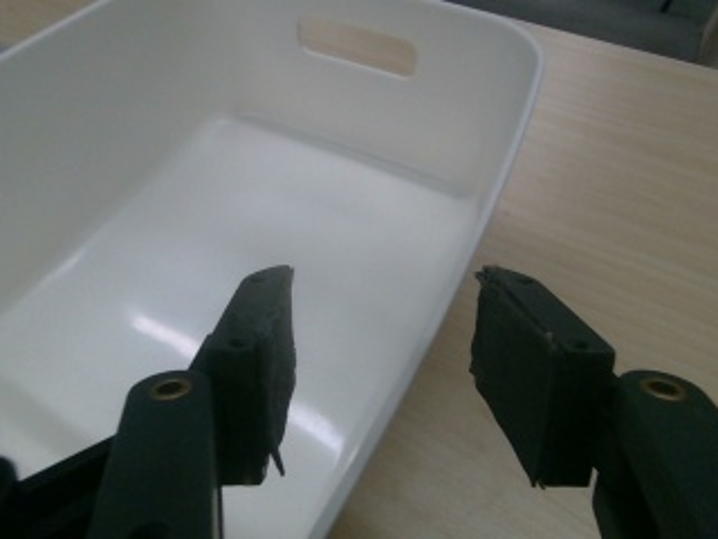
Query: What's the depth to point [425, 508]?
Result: Somewhere near 18.6 cm.
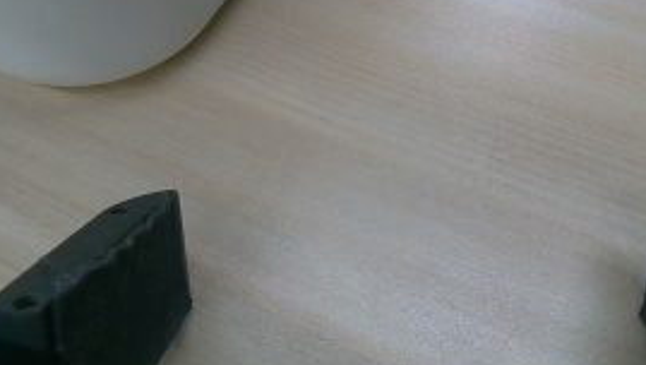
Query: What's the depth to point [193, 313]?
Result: Somewhere near 10.7 cm.
